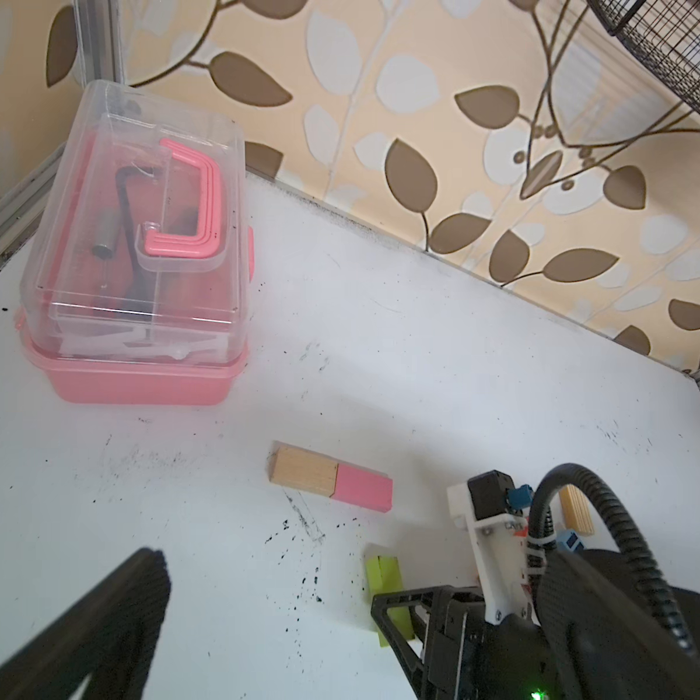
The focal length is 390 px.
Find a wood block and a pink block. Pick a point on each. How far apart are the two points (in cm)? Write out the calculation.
Wood block: pixel (303, 470), depth: about 36.1 cm
Pink block: pixel (365, 487), depth: about 37.6 cm
Difference in the image plane: about 6.1 cm
Depth difference = 37.6 - 36.1 = 1.5 cm
Distance = sqrt(difference in the image plane^2 + depth difference^2) = sqrt(6.1^2 + 1.5^2) = 6.3 cm
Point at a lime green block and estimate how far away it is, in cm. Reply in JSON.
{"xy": [384, 577], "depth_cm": 34.5}
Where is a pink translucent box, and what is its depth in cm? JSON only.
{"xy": [139, 268], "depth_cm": 28.9}
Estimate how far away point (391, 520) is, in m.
0.385
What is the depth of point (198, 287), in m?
0.296
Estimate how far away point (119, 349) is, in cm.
28.5
